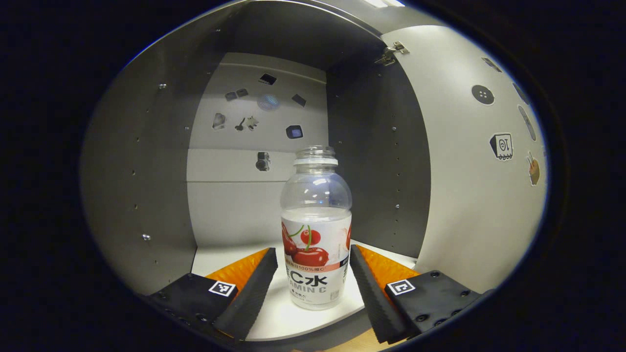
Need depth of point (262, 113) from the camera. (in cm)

About 34.1 cm

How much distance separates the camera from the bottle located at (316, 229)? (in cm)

About 10.6 cm

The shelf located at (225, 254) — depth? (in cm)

About 25.2 cm

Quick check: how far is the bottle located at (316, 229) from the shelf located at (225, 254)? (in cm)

About 27.2 cm

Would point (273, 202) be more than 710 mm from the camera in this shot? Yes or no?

No

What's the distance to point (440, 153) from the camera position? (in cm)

About 17.0 cm

